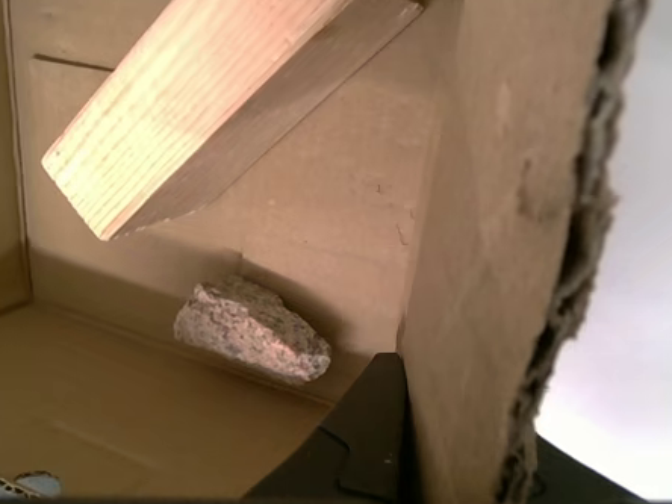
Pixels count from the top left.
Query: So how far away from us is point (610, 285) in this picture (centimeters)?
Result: ~20.8 centimeters
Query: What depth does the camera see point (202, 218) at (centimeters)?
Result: ~26.1 centimeters
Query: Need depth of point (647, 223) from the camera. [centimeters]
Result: ~19.8 centimeters
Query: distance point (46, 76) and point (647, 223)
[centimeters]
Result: ~26.3 centimeters
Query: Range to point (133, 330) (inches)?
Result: ~11.6 inches
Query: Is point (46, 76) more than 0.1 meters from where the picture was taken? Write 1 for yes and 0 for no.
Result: 1
